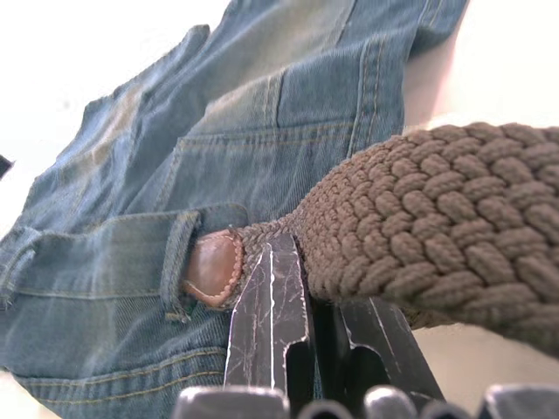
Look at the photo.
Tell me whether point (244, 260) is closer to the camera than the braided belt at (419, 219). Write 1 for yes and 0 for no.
0

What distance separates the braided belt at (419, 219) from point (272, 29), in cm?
29.2 centimetres

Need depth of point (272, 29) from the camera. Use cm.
30.0 centimetres

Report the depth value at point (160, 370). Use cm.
13.2 centimetres

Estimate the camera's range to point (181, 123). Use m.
0.300 metres

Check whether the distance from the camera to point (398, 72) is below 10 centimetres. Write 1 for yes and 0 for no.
0

